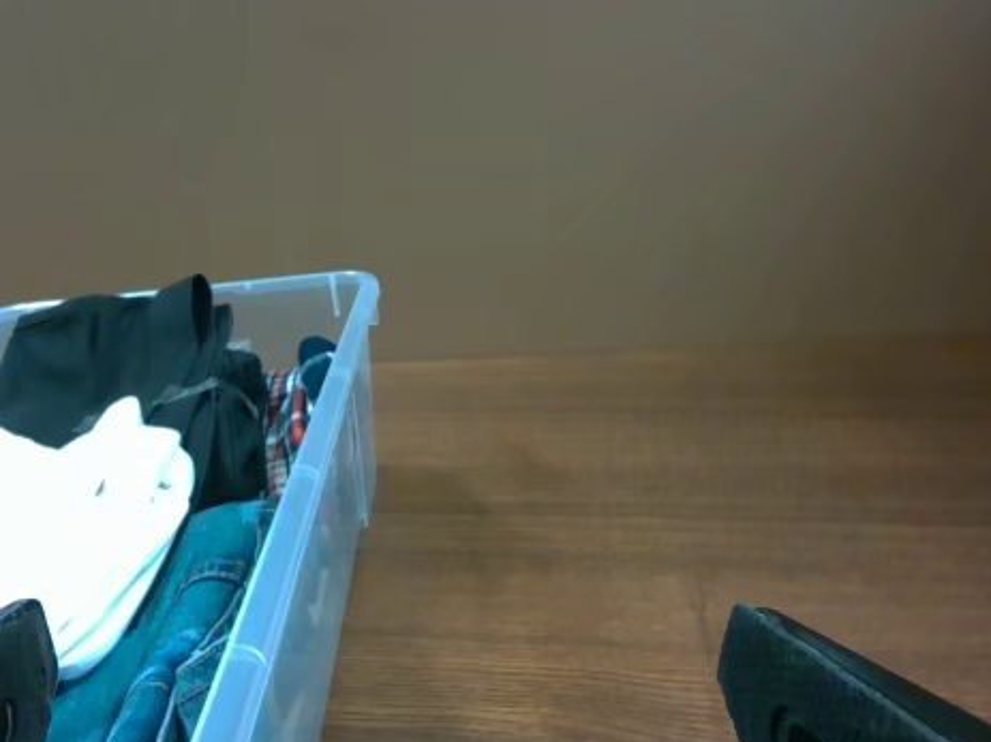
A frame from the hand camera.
The approach depth from the fingertips to the black garment at <103, 349> is about 31 centimeters.
Measured sideways from the fingers, the position of the blue denim at <114, 725> is 8 centimeters left.
Moving straight along its axis, the tool tip reaches the level of the blue denim at <114, 725> after 7 centimeters.
Looking through the wrist camera, the vertical separation between the gripper's forward line and the blue denim at <114, 725> is 10 centimeters down.
Aligning the TCP with the black garment at <103, 349> requires a shift to the left.
